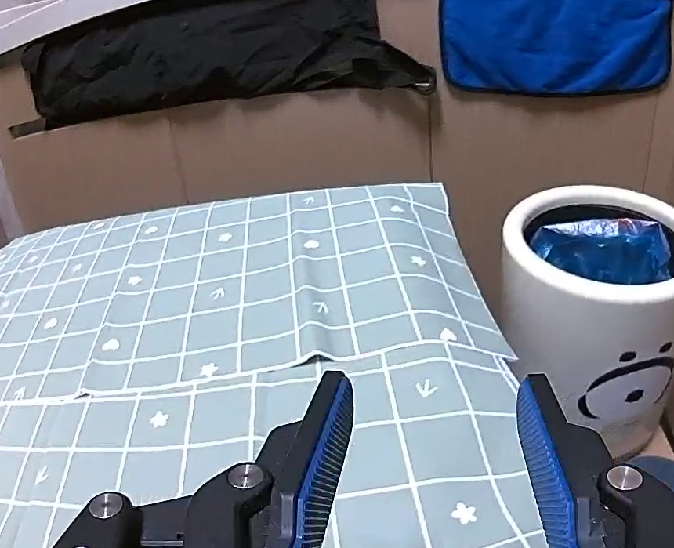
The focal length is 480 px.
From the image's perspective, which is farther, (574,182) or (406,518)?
(574,182)

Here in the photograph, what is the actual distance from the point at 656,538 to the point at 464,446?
237 millimetres

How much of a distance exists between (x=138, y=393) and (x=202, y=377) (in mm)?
55

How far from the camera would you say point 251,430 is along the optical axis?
307mm

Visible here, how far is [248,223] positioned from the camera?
1.764ft

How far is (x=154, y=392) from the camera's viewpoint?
13.67 inches

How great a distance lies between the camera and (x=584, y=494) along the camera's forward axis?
0.070 meters

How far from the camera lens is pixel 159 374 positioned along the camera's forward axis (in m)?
0.363

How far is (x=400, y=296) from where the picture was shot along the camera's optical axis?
398mm

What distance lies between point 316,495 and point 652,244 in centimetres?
53.7

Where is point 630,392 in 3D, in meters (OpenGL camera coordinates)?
(0.297, -0.127, -0.421)

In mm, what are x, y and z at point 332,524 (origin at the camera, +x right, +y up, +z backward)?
(-8, -138, -243)

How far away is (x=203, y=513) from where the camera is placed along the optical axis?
0.073m

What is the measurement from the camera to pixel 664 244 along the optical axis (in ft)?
1.487

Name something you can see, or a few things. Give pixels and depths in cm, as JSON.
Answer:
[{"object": "black cloth", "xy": [211, 49], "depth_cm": 67.3}, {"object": "blue towel", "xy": [556, 38], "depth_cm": 57.3}]

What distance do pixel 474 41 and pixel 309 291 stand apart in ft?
1.441

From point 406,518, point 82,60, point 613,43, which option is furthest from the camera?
point 82,60
